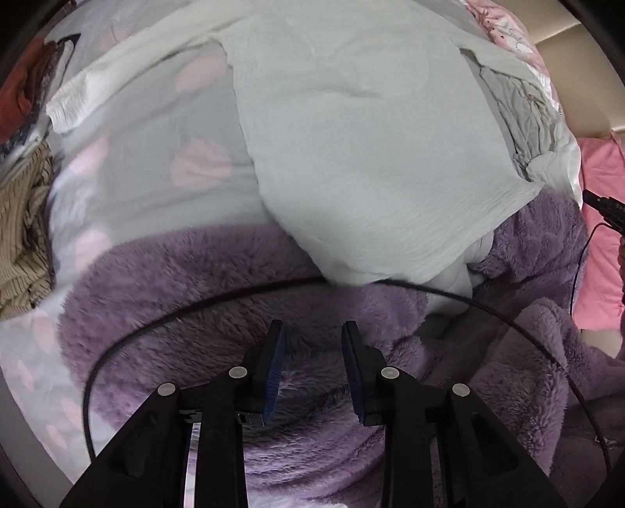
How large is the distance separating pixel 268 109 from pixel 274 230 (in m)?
0.151

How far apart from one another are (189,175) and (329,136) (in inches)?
6.57

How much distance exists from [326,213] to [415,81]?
11.28 inches

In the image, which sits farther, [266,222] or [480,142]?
[480,142]

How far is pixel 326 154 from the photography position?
10.07 inches

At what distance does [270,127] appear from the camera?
242 millimetres

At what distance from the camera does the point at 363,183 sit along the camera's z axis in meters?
0.265

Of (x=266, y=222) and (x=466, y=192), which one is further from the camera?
(x=466, y=192)

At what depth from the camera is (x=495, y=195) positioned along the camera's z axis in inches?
12.32

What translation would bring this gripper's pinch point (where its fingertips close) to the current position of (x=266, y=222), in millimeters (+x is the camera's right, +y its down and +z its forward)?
(-48, -80, 118)

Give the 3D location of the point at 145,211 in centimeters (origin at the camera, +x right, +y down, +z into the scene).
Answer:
(-19.1, -6.2, 22.1)

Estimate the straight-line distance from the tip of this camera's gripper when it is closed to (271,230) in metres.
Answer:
0.141

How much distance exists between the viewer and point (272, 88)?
0.238 meters

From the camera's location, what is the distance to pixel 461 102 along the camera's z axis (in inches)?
11.71

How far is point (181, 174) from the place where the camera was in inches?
8.98

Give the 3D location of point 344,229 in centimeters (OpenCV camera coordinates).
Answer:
(3.5, -3.9, 26.0)

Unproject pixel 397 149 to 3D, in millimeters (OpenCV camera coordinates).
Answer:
(110, -150, 274)

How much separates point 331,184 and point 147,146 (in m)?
0.234

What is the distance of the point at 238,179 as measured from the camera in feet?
0.789

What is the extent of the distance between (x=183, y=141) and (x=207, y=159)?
44mm

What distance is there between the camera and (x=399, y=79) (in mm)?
272

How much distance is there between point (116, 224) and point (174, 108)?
0.528 ft

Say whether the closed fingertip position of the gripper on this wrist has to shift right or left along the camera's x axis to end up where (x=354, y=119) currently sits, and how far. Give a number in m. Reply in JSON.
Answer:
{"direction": "right", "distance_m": 0.053}
